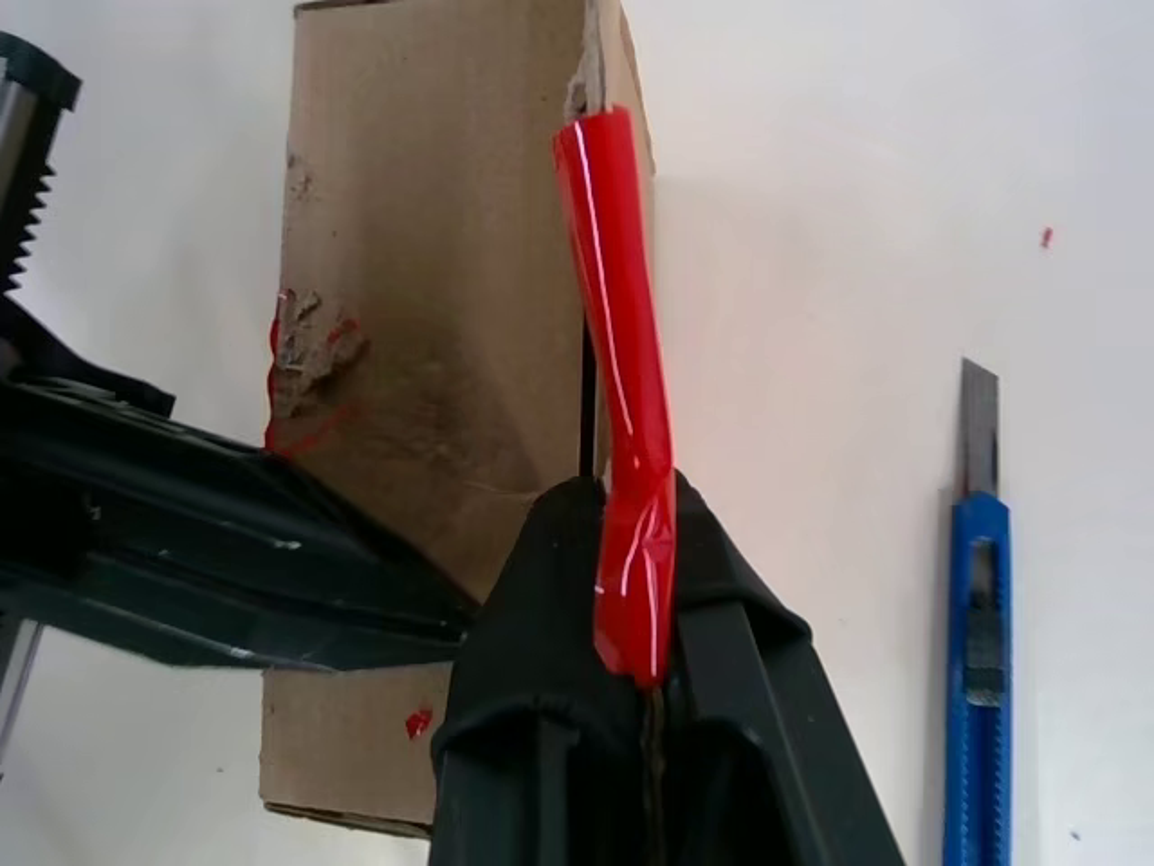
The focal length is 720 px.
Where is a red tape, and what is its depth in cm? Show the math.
Pixel: (617, 435)
Opposite edges: (599, 112), (646, 687)
Apparent span = √((646 − 599)² + (687 − 112)²) = 577 px
True span ≈ 5.0 cm
Depth = focal length × true span / apparent span = 720 × 5.0 / 577 = 6.2 cm
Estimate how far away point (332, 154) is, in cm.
12.9
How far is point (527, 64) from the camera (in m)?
0.120
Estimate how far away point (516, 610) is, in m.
0.063
